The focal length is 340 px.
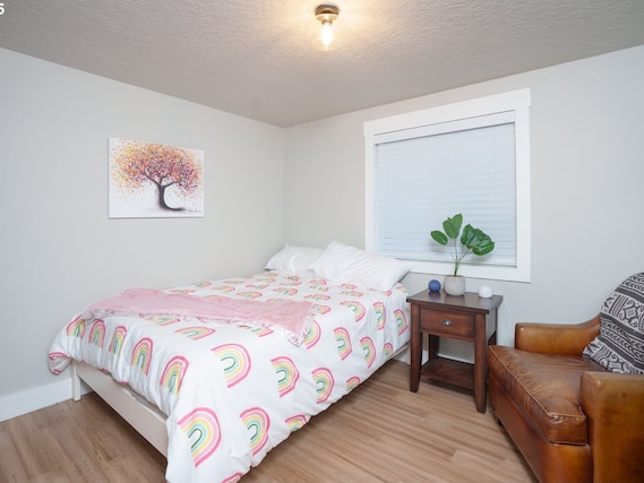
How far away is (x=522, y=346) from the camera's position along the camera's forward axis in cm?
216

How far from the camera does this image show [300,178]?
3904 millimetres

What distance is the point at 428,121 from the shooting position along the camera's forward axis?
2.97 m

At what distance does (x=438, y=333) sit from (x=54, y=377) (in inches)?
108

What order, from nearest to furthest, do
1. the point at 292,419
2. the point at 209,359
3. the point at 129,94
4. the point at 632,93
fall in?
1. the point at 209,359
2. the point at 292,419
3. the point at 632,93
4. the point at 129,94

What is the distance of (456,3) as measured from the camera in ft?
5.72

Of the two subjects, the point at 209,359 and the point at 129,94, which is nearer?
the point at 209,359

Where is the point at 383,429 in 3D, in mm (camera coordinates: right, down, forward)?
(373, 1154, 2112)

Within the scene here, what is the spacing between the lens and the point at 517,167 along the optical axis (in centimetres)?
259

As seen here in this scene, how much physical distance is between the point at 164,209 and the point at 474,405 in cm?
283

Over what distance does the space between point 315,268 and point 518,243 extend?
1678 millimetres

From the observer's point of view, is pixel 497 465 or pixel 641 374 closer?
pixel 641 374

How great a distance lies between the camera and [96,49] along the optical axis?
2129 millimetres

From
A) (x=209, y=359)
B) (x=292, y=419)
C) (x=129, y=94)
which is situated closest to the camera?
(x=209, y=359)

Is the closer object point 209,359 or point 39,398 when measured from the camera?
point 209,359

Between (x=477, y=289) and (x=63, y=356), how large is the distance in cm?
308

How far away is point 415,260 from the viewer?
3115 millimetres

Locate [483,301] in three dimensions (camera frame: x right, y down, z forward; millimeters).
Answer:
(1163, 432, 2493)

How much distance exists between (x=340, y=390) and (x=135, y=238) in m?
1.99

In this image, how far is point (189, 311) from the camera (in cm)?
197

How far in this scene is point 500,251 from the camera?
2.75 metres

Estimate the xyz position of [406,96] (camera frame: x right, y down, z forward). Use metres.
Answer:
(0.74, -1.27, 3.02)

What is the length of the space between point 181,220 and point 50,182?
98cm
